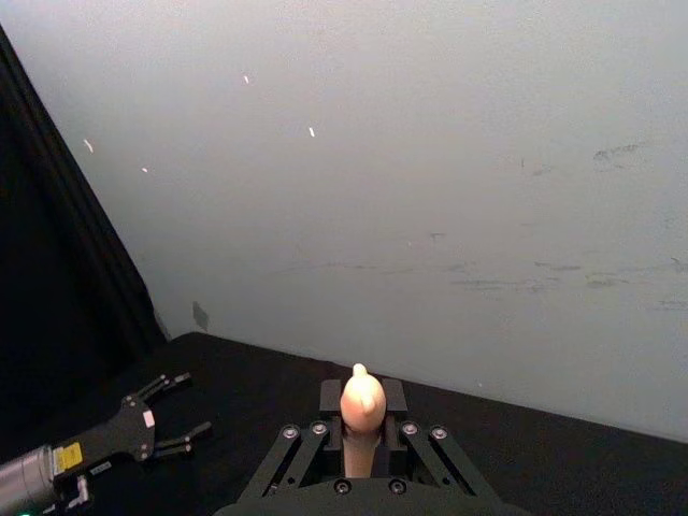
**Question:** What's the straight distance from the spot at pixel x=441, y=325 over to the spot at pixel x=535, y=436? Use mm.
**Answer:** 155mm

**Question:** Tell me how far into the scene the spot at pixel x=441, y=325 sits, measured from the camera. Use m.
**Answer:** 0.521m

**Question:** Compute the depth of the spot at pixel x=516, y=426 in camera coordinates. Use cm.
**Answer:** 46.5cm

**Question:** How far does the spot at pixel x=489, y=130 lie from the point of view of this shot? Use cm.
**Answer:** 38.2cm

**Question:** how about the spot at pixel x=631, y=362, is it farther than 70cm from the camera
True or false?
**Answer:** False

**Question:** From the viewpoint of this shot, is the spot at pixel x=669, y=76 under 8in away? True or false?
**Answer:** False

